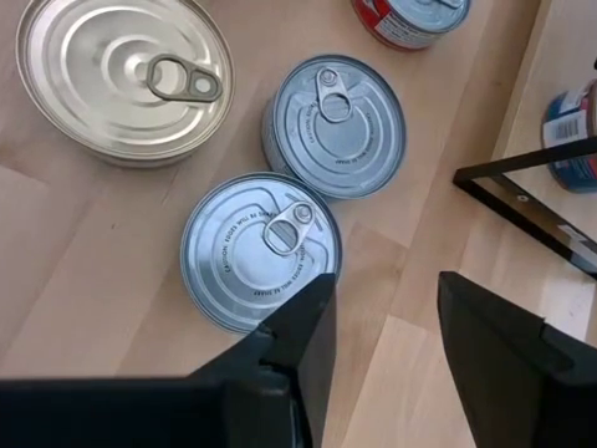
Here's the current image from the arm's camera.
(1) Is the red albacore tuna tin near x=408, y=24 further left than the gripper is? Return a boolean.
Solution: False
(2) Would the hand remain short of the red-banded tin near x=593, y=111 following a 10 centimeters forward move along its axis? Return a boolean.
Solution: True
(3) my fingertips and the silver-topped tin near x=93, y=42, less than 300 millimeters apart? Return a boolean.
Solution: True
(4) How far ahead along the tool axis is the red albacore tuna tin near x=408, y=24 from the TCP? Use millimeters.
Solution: 205 millimeters or so.
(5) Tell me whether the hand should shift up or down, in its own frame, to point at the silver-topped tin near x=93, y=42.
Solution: The gripper should go up.
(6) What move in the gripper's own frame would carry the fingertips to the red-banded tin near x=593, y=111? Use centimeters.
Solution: Move 14.7 centimeters to the right, 3.2 centimeters up and 17.2 centimeters forward.
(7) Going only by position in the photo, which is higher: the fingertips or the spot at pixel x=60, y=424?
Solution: The fingertips are higher in the photo.
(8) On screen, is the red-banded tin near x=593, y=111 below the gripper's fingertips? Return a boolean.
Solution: False.
